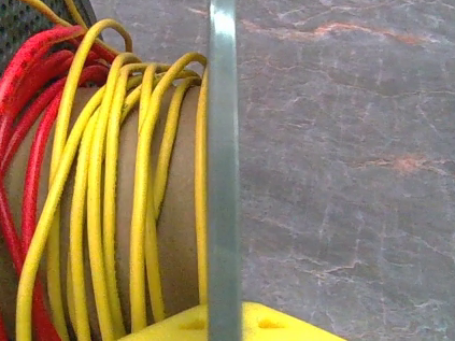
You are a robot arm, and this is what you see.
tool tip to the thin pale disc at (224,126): 5.4 centimetres.
